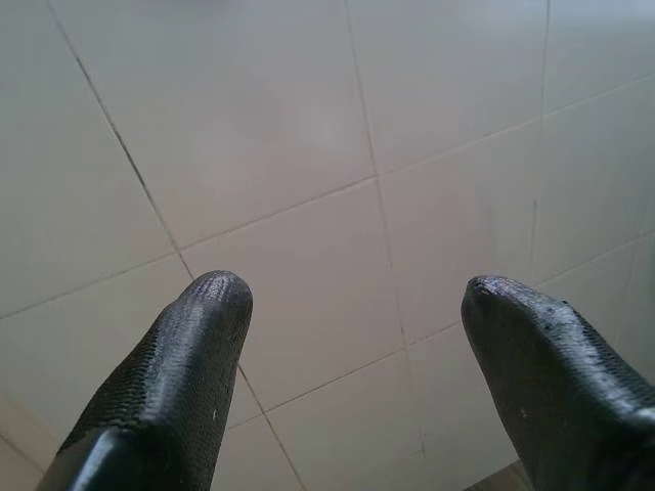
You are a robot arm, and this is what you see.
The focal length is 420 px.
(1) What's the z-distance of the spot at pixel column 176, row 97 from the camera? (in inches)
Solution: 12.2 inches
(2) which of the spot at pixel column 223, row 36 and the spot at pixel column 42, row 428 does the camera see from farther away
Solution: the spot at pixel column 42, row 428
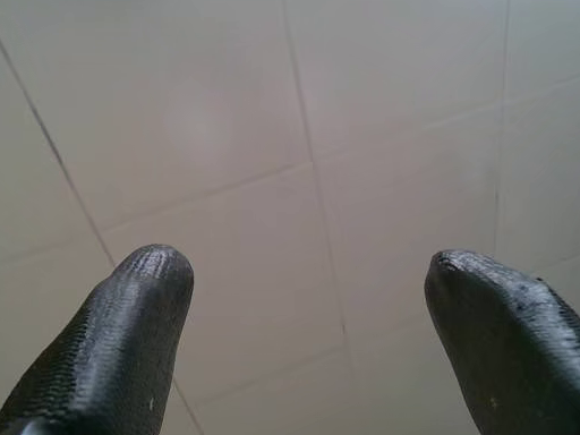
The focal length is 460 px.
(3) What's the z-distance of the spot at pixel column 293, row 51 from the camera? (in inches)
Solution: 14.2 inches
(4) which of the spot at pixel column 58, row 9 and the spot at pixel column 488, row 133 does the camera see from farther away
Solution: the spot at pixel column 488, row 133
